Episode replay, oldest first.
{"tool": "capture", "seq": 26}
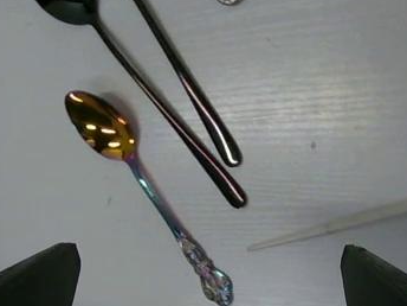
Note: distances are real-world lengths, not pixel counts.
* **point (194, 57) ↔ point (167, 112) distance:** 0.036 metres.
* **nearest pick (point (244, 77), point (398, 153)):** Point (398, 153).
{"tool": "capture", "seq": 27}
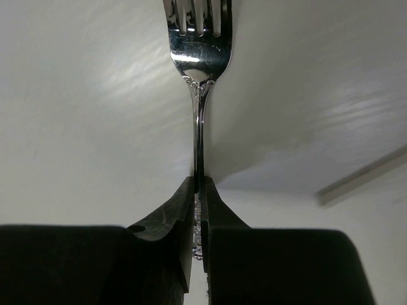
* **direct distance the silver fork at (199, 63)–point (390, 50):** 0.074 metres.
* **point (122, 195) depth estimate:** 0.165 metres.
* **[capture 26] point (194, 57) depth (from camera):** 0.278 metres.
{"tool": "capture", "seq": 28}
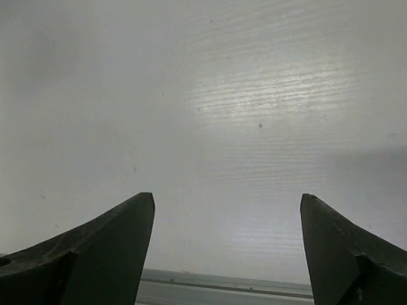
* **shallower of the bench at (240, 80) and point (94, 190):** The bench at (240, 80).
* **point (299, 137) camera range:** 0.265 metres.
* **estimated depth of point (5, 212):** 0.509 metres.
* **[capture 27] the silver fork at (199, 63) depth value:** 0.104 metres.
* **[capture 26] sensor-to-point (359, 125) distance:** 0.235 metres.
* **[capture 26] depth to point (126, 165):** 0.308 metres.
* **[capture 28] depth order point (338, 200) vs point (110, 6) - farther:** Point (110, 6).
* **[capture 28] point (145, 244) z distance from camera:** 0.139 metres.
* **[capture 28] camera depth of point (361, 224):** 0.250 metres.
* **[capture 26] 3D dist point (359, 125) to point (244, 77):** 0.069 metres.
